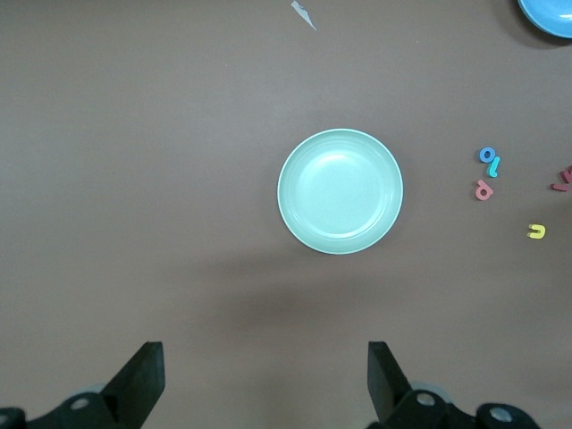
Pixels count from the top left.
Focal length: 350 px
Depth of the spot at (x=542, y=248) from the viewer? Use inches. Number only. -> 23.0
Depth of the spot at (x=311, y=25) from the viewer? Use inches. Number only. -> 21.0
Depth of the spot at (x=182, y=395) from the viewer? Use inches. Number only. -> 24.0
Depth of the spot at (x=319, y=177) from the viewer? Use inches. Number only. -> 21.9
